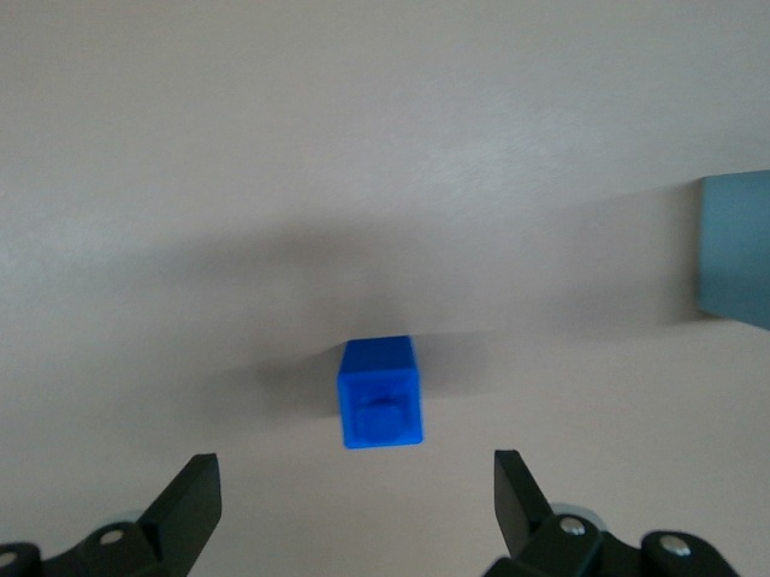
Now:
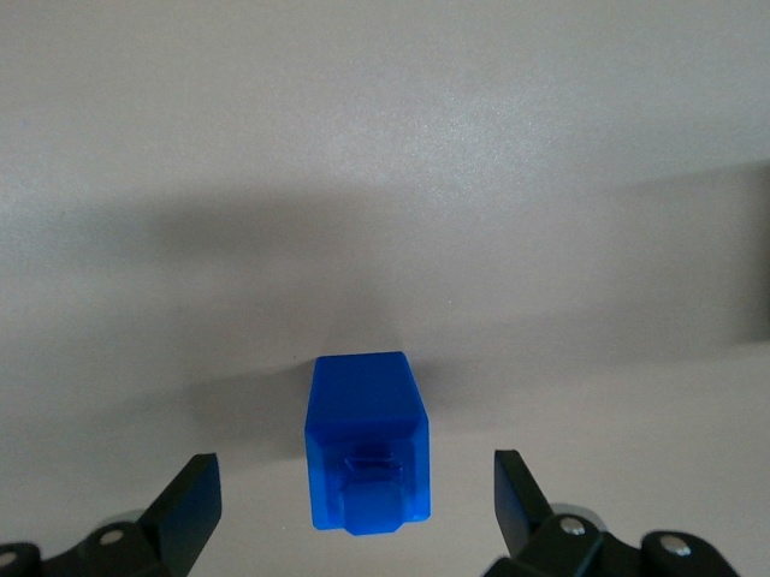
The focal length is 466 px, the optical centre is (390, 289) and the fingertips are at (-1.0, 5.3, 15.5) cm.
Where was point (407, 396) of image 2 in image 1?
[407, 358]
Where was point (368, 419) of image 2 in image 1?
[379, 371]
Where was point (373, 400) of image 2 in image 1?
[383, 362]
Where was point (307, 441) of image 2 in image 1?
[339, 387]
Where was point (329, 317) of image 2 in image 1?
[354, 312]
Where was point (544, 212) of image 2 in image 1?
[508, 229]
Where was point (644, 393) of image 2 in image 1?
[597, 365]
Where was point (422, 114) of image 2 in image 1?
[415, 166]
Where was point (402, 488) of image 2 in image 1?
[400, 415]
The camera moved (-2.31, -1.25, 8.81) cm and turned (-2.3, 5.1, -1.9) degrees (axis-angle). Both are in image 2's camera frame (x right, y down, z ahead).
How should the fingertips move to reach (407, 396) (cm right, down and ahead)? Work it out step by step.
In image 1: (407, 358)
Lens distortion: small
Corrected for the turn = (407, 358) rotated by (2.3, -5.1, 1.9) degrees = (364, 339)
Parallax in y = 339 - 396 = -57 px
Pixels from centre = 339 - 289 = 50 px
Depth = (focal length * move down - pixels from centre * move ahead) / parallax = (466 * (-1.25) - 50 * 8.81) / (-57) = (-582.5 - 440.5) / (-57) = -1023 / (-57) = 17.9 cm
Right of the camera = (x - centre x) * depth / focal length = (407 - 390) * 17.9 / 466 = 0.7 cm
Down from the camera = (y - centre y) * depth / focal length = (396 - 289) * 17.9 / 466 = 4.1 cm
From the fingertips = (right, down, depth) - fingertips = (0.7, 4.1, 17.9) - (-1.0, 5.3, 15.5) = (1.7, -1.2, 2.4) cm
Would closing now pinch that exact spot? no
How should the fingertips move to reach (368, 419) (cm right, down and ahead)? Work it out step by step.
In image 1: (379, 371)
Lens distortion: small
Corrected for the turn = (379, 371) rotated by (2.3, -5.1, 1.9) degrees = (335, 351)
Parallax in y = 351 - 419 = -68 px
Pixels from centre = 351 - 289 = 62 px
Depth = (focal length * move down - pixels from centre * move ahead) / parallax = (466 * (-1.25) - 62 * 8.81) / (-68) = (-582.5 - 546.22) / (-68) = -1128.72 / (-68) = 16.6 cm
Right of the camera = (x - centre x) * depth / focal length = (368 - 390) * 16.6 / 466 = -0.8 cm
Down from the camera = (y - centre y) * depth / focal length = (419 - 289) * 16.6 / 466 = 4.6 cm
From the fingertips = (right, down, depth) - fingertips = (-0.8, 4.6, 16.6) - (-1.0, 5.3, 15.5) = (0.2, -0.7, 1.1) cm
Would closing now pinch that exact spot? maybe
